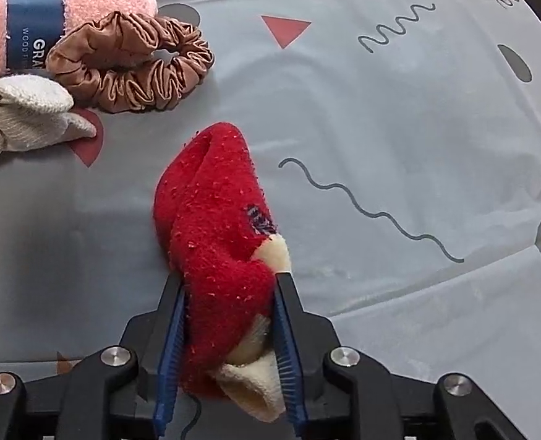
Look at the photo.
Q: How far is the point at [173, 243] from where the picture was taken?
A: 4.7 inches
Q: For this image, determine the depth of the point at [507, 387].
A: 5.2 inches
Q: Let me know the depth of the point at [263, 389].
A: 3.8 inches
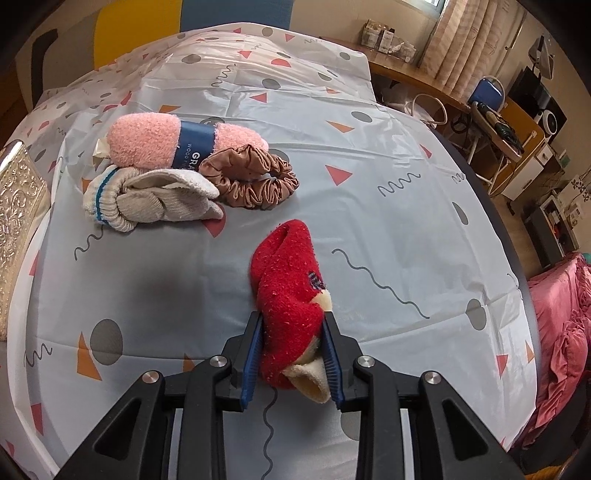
Q: How far is the point at [405, 246] from where the picture was taken?
A: 6.8 inches
Q: For this image, determine the depth of the point at [202, 263].
A: 5.6 inches
Q: Let me know the depth of the point at [378, 268].
A: 6.3 inches
